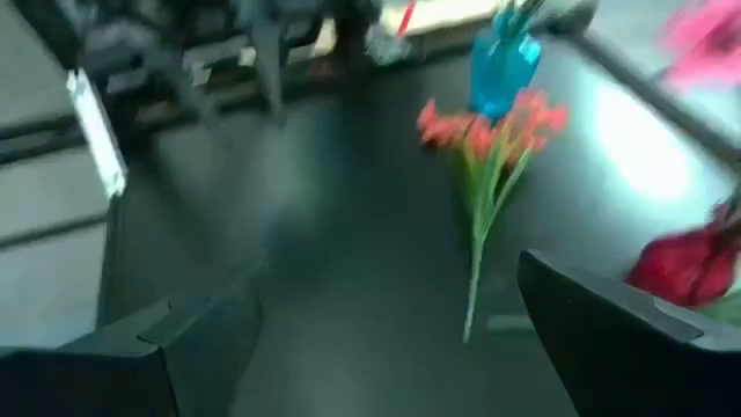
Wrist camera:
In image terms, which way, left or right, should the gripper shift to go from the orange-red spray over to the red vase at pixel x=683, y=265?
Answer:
right
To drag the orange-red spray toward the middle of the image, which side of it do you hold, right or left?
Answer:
left
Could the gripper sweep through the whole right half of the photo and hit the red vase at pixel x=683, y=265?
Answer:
yes
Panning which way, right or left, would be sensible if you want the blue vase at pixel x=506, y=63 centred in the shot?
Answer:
right
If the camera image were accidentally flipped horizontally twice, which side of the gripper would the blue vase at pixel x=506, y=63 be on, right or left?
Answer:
right
